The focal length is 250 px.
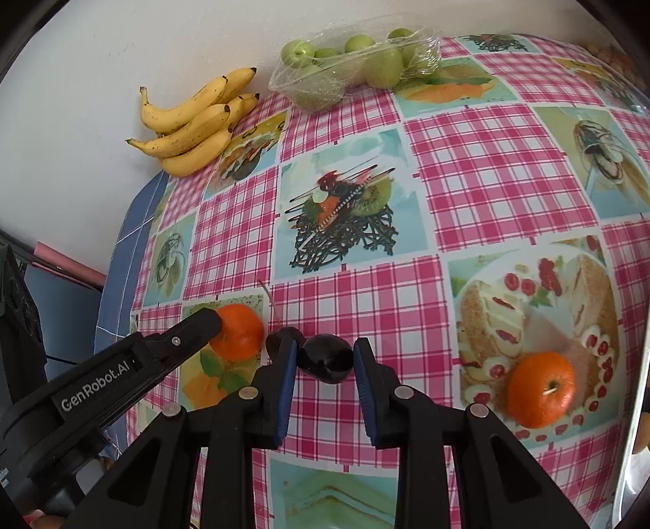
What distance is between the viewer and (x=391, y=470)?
0.104 metres

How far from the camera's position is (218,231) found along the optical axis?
0.248 m

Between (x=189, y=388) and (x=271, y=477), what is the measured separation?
11.7 cm

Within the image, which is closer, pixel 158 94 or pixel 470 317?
pixel 470 317

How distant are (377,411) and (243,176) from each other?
0.262 meters

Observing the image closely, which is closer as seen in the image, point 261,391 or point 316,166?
point 261,391

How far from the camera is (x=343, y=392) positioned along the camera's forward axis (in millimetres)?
136

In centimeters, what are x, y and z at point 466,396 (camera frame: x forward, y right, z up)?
(10.4, 7.4, -6.7)

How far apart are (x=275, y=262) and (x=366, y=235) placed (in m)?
0.074

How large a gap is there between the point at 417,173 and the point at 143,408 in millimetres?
391

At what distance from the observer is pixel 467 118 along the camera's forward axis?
15.7cm

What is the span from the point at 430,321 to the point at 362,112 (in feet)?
0.645

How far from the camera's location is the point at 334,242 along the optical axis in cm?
17.5

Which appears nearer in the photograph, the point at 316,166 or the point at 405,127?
the point at 405,127

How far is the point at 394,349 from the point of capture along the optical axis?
0.132m

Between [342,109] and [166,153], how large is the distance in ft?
0.927

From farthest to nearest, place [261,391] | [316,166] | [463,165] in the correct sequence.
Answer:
[316,166], [463,165], [261,391]

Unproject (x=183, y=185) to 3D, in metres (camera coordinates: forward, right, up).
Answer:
(0.356, -0.231, 0.133)

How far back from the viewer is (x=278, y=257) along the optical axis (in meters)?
0.195

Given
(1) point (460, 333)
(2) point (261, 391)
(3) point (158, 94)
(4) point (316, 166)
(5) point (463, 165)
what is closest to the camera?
(2) point (261, 391)

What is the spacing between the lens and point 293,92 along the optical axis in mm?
209

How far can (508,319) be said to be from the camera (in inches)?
4.20

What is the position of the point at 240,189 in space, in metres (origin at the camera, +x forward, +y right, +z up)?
(0.254, -0.090, 0.081)
